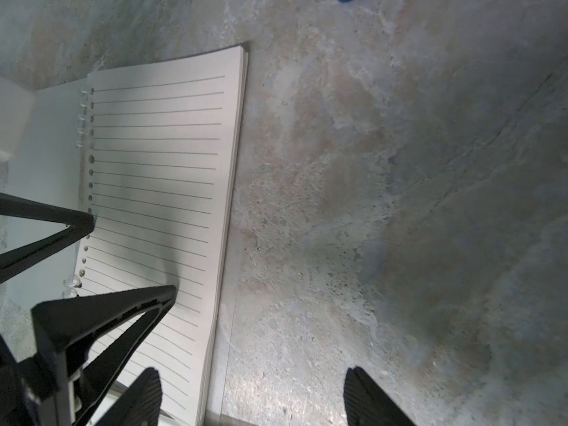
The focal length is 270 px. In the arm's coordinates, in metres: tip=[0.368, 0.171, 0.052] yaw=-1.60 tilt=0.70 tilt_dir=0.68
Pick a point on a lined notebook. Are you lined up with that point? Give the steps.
Lined notebook: at (163, 111)
Spot straight below the gripper: (295, 339)
Error right in the picture ≈ -0.092 m
Error up in the picture ≈ 0.132 m
Picture right, in the arm's axes = (cos(yaw), sin(yaw)) = (cos(-1.60), sin(-1.60)) = (-0.029, -1.000)
Picture up, in the arm's axes = (-sin(yaw), cos(yaw)) = (1.000, -0.029)
Move = error right × picture right + error up × picture up = -0.092 × (-0.029, -1.000) + 0.132 × (1.000, -0.029) = (0.135, 0.088) m
Target = tip + move = (0.368, 0.171) + (0.135, 0.088) = (0.503, 0.259) m
Length of the move = √(0.135² + 0.088²) = 0.161 m
Lined up (within 0.02 m)? 0.161 ≥ 0.02, so no
